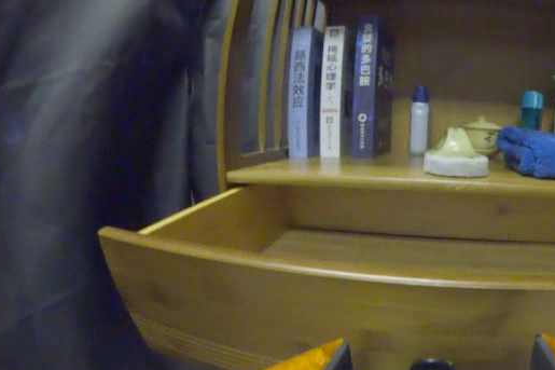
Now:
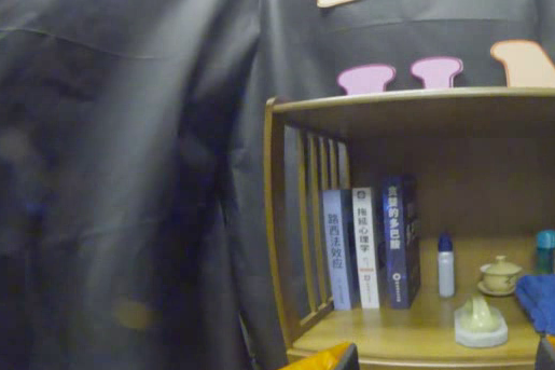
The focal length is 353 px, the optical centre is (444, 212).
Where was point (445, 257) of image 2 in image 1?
[420, 108]
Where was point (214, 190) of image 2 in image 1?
[184, 59]
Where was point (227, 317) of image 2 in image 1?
[176, 195]
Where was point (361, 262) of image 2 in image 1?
[325, 103]
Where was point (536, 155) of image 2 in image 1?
[525, 28]
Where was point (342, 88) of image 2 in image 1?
out of view
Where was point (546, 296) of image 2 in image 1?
[535, 135]
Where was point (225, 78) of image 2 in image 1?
out of view
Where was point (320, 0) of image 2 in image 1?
out of view
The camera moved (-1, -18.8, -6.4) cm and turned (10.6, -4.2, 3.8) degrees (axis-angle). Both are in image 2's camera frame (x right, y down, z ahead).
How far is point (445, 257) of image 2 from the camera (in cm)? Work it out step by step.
In image 1: (420, 108)
Lens distortion: too large to triangulate
Estimated depth ≈ 68.1 cm
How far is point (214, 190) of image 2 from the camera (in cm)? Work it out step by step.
In image 1: (184, 59)
Lens distortion: too large to triangulate
Estimated depth ≈ 73.9 cm
